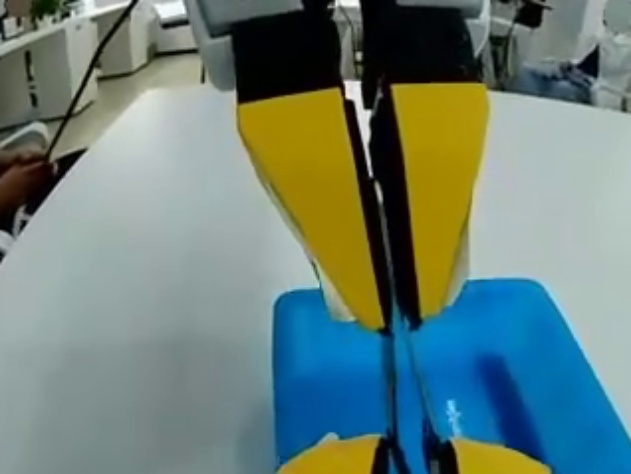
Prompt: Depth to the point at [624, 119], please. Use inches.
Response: roughly 22.7 inches

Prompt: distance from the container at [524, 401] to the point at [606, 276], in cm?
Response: roughly 14.6 centimeters

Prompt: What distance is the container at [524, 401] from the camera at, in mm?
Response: roughly 169 millimeters

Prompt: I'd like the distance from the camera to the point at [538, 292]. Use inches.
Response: roughly 6.6 inches

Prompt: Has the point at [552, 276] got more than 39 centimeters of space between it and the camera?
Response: nope

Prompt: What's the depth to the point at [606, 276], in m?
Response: roughly 0.249 meters

